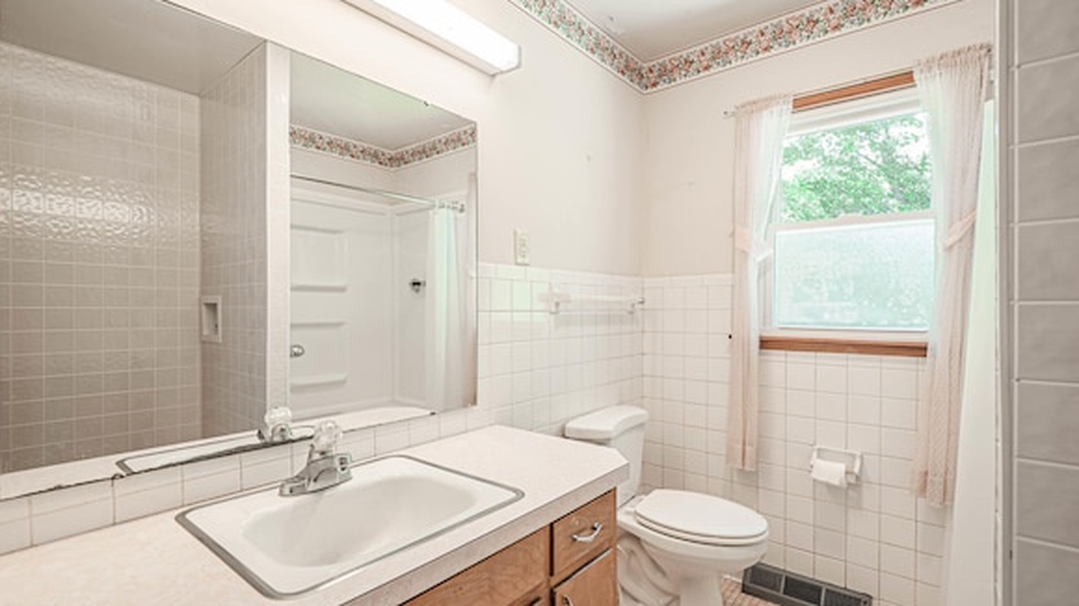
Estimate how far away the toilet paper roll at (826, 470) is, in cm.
195.2
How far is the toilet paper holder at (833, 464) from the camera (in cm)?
200.1
